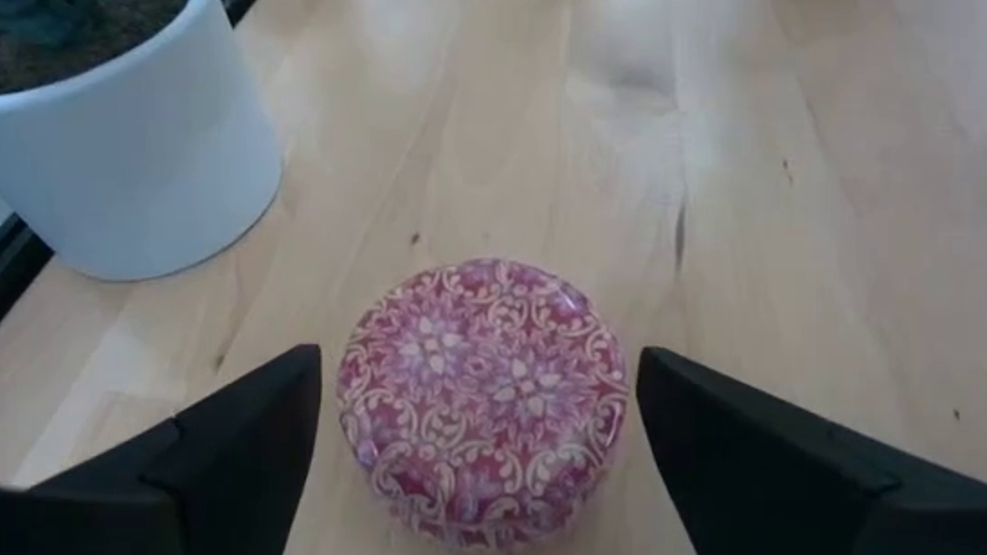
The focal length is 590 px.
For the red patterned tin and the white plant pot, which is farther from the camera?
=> The white plant pot.
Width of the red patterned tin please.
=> Approx. 53 millimetres.
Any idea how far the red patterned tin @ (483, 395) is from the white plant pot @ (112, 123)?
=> Approx. 134 millimetres.
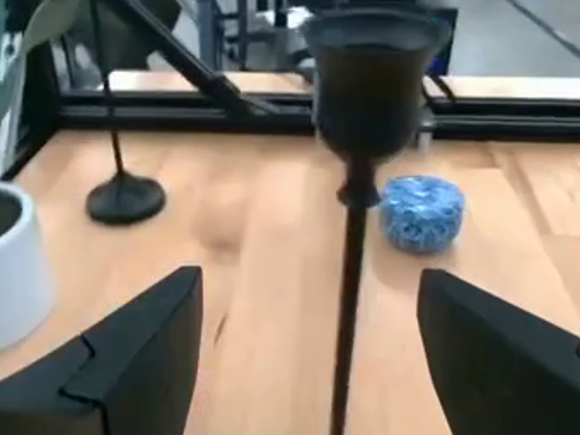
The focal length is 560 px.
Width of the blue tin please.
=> Approx. 59 millimetres.
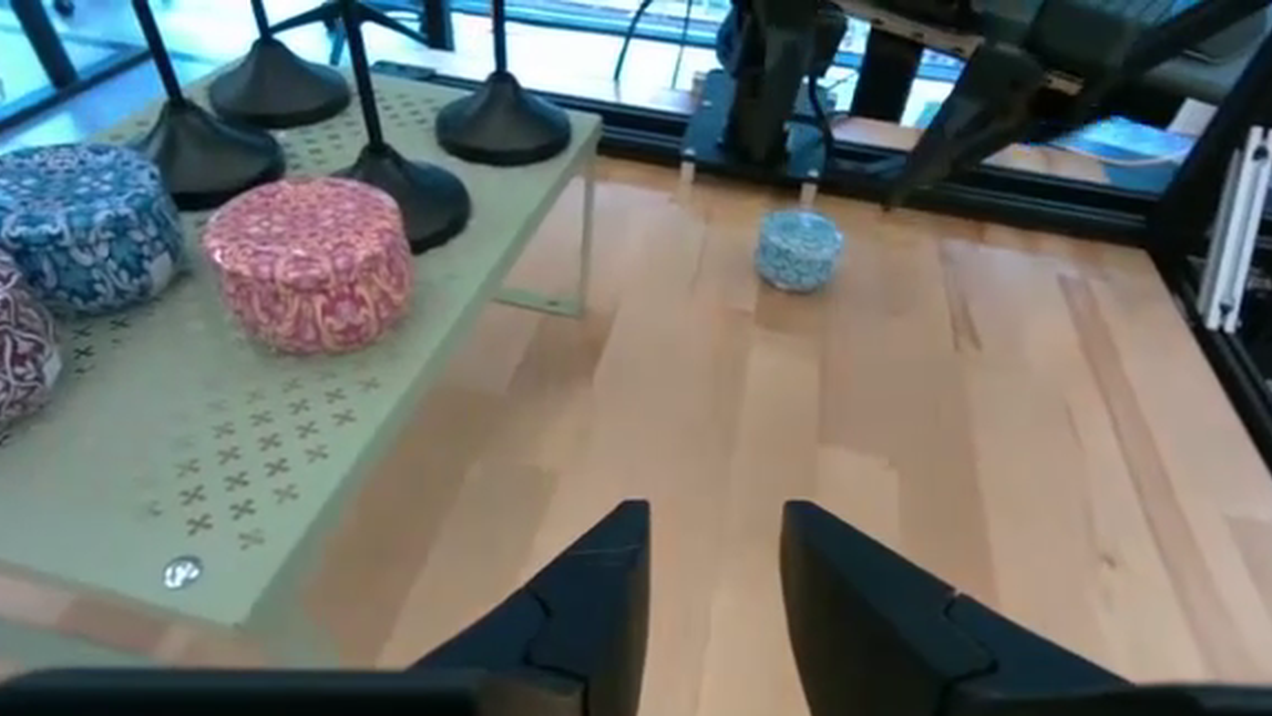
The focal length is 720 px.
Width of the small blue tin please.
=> Approx. 56 millimetres.
